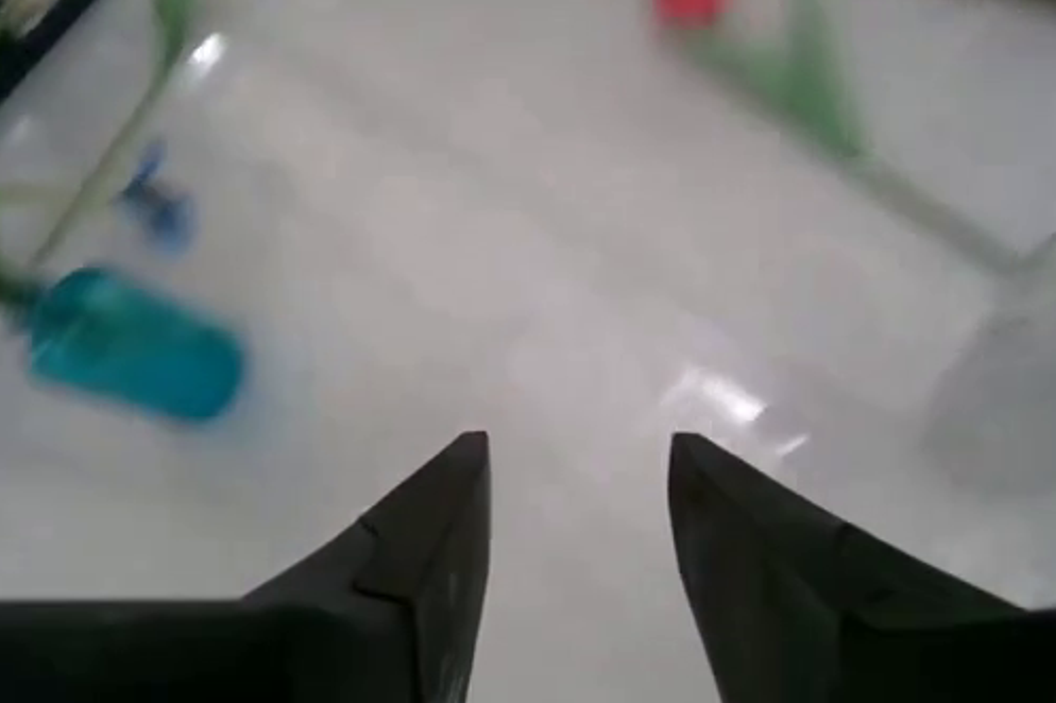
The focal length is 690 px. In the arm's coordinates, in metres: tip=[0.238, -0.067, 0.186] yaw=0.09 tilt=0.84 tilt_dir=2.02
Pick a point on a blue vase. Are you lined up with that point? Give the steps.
Blue vase: at (128, 347)
Spot straight below the gripper: (721, 574)
Offset right in the picture ≈ -0.255 m
Offset up in the picture ≈ 0.104 m
Picture right, in the arm's axes = (cos(yaw), sin(yaw)) = (cos(0.09), sin(0.09)) = (0.996, 0.090)
Picture up, in the arm's axes = (-sin(yaw), cos(yaw)) = (-0.090, 0.996)
Move = offset right × picture right + offset up × picture up = -0.255 × (0.996, 0.090) + 0.104 × (-0.090, 0.996) = (-0.263, 0.081) m
Target = tip + move = (0.238, -0.067) + (-0.263, 0.081) = (-0.025, 0.014) m
Distance to move = √((-0.263)² + 0.081²) = 0.275 m
Lined up (within 0.02 m)? 0.275 ≥ 0.02, so no
